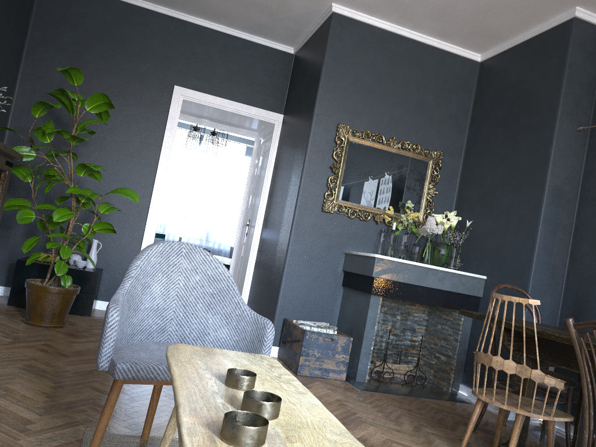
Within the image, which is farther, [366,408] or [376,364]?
[376,364]

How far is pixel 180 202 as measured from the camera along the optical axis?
956cm

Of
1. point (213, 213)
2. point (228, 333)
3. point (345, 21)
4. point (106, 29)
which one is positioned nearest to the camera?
point (228, 333)

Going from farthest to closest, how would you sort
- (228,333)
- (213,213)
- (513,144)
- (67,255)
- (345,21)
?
(213,213), (345,21), (513,144), (67,255), (228,333)

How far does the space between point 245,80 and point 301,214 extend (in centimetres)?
183

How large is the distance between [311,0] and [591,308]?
324cm

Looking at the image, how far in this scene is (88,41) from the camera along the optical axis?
16.0 feet

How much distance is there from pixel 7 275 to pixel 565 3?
5109mm

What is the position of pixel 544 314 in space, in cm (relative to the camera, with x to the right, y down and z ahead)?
(178, 60, 372)

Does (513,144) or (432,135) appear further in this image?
(432,135)

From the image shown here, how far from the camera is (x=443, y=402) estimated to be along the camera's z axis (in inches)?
148

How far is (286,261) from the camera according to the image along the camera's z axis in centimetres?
429

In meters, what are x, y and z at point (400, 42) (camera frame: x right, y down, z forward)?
(0.91, -1.68, 4.59)

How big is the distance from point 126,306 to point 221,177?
26.6 feet

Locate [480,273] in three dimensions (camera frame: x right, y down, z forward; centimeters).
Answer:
(150, 34, 423)

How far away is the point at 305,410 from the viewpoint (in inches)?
39.7

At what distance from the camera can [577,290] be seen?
366 centimetres

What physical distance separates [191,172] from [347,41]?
19.0ft

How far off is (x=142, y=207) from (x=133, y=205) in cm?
9

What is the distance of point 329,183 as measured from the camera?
4.36 meters

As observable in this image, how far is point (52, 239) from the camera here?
3.87 meters

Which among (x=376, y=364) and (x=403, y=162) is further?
(x=403, y=162)

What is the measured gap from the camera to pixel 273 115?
5.38 meters
